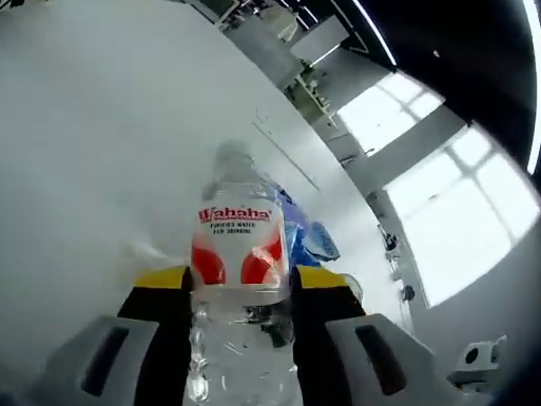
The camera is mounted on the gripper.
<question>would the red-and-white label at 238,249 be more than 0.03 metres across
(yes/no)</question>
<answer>Yes</answer>
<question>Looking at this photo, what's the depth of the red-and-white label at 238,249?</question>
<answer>0.095 metres</answer>
